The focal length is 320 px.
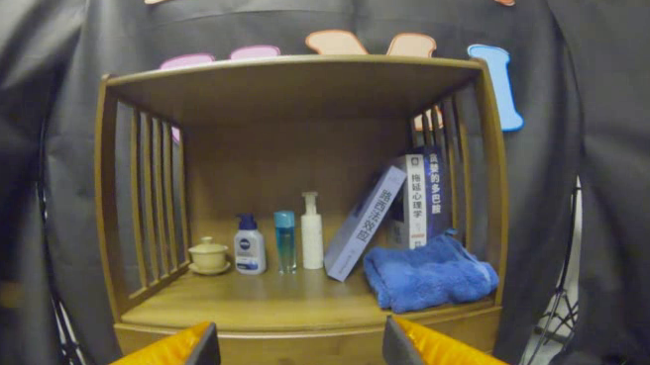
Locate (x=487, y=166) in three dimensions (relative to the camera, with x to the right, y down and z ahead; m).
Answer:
(0.240, -0.030, 0.436)

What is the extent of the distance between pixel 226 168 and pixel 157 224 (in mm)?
233

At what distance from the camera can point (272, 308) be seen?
44.5 cm

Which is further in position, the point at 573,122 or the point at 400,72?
the point at 573,122

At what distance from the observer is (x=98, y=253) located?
2.036ft

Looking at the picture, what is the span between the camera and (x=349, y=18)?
0.80 metres

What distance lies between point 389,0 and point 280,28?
35.3 centimetres

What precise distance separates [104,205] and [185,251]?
350mm

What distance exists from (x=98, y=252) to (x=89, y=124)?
1.219ft

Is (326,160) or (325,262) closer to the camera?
(325,262)

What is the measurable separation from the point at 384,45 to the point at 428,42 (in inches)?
5.54

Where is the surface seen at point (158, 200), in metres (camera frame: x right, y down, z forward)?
(-0.312, 0.035, 0.551)

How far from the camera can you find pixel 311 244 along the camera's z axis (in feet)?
2.21

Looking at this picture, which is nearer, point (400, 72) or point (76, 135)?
point (400, 72)

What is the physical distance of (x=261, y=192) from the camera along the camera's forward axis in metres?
0.73

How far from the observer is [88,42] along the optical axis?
65.5cm

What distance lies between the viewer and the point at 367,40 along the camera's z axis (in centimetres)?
80.4

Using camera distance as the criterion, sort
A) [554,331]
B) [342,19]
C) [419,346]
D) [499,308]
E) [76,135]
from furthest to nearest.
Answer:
1. [554,331]
2. [342,19]
3. [76,135]
4. [499,308]
5. [419,346]

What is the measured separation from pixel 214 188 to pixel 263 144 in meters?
0.16

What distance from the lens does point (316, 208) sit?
735 mm

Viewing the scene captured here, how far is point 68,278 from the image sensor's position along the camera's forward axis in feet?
1.92

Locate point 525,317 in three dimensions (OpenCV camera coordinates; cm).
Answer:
(71.4, 51.8, 88.1)

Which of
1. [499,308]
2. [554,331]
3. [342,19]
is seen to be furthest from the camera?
[554,331]
